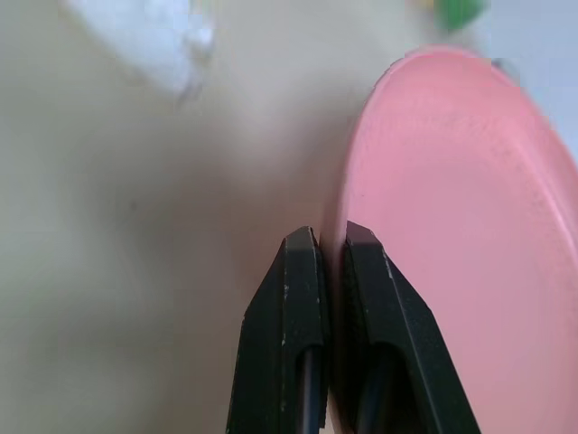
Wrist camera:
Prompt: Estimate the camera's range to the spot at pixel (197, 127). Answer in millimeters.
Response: That's 148 millimeters.

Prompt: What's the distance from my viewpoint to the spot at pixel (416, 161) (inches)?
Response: The depth is 6.0 inches.

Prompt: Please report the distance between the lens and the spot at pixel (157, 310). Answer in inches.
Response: About 4.4 inches from the camera.

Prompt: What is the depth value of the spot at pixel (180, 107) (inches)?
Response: Looks like 5.7 inches.

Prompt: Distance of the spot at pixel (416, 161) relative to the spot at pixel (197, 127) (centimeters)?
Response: Close to 9.3 centimeters.

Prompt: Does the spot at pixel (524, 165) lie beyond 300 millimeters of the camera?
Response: No.

